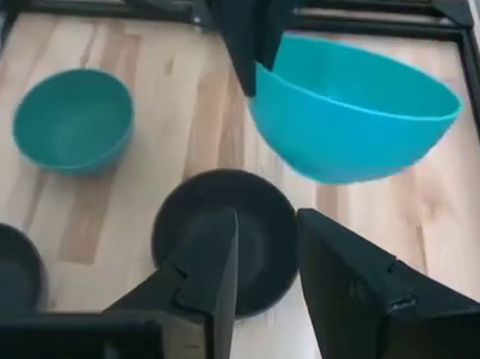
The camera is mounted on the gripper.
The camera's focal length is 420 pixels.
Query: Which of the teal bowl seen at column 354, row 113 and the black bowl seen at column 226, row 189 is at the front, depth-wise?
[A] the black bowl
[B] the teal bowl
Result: [B]
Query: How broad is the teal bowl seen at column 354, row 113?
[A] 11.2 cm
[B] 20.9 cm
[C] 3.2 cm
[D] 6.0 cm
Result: [A]
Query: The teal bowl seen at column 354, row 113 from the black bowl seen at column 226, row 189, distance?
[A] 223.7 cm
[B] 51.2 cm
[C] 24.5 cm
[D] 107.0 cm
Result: [C]
